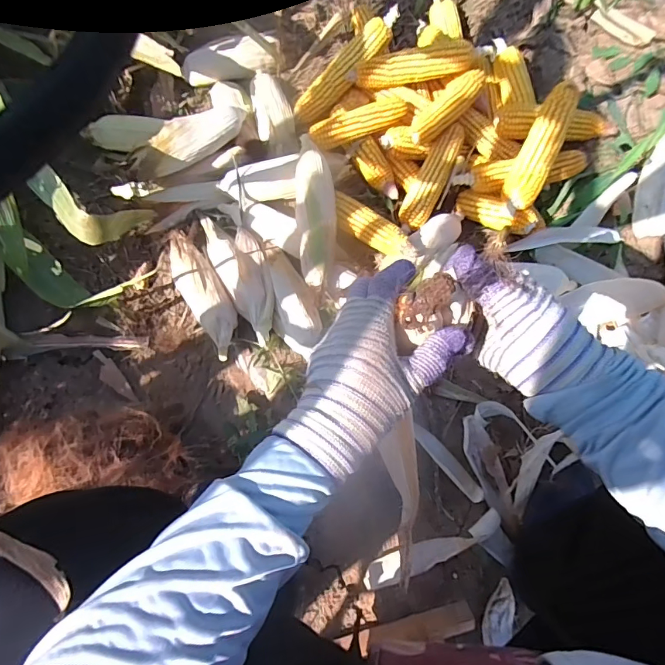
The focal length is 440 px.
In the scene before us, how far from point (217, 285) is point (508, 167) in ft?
1.583

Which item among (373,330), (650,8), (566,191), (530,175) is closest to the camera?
(373,330)

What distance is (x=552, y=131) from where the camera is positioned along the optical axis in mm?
619

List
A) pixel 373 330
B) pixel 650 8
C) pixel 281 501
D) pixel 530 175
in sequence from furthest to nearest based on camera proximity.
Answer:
pixel 650 8 > pixel 530 175 > pixel 373 330 > pixel 281 501

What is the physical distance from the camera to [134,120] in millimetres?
778

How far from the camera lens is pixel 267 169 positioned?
70.5 cm

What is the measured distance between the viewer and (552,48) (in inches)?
29.51

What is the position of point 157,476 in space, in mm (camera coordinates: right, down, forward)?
(-236, 194, 591)

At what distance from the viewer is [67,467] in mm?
525

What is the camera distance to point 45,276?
693 millimetres

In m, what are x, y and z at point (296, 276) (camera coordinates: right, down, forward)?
(-0.059, -0.092, 0.711)

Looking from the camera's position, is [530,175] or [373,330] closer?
[373,330]

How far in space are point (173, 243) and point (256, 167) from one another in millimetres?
190

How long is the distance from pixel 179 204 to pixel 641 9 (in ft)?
3.008

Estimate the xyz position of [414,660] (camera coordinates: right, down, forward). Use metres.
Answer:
(0.060, 0.239, 0.319)

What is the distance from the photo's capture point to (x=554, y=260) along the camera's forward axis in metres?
0.708

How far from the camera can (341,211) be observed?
73.3 cm

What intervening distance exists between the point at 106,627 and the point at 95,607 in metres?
0.015

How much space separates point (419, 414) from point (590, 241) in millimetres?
373

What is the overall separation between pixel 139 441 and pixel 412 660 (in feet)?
1.380

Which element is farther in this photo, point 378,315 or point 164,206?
point 164,206

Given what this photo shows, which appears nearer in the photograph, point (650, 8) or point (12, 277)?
point (12, 277)

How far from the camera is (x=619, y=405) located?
0.271 m
